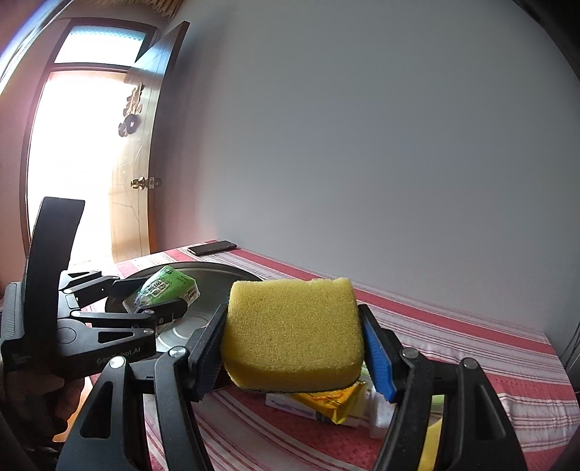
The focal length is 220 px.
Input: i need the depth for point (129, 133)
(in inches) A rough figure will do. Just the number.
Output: 35
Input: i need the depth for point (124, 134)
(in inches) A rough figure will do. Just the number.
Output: 36
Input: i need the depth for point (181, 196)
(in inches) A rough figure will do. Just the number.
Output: 36
